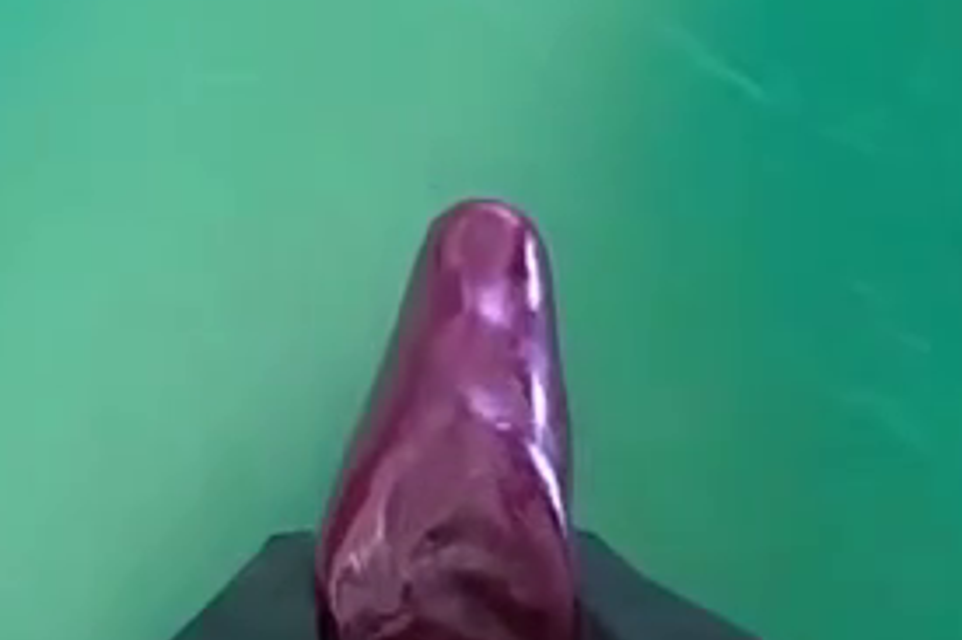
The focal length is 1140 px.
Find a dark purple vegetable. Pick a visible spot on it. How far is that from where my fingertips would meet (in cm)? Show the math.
Where the fingertips would meet: at (429, 607), depth ≈ 11.0 cm
Dark purple vegetable: at (449, 606), depth ≈ 8.9 cm
Ahead = object depth - fingertip depth = 8.9 - 11.0 = -2.1 cm
Right of the fingertips ≈ 0.0 cm
Down from the fingertips ≈ -0.4 cm
Straight-line distance = sqrt(ahead^2 + right^2 + down^2) = sqrt((-2.1)^2 + 0.0^2 + (-0.4)^2) = 2.1 cm
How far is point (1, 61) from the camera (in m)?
0.151
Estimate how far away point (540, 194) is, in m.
0.152
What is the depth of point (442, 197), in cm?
15.2
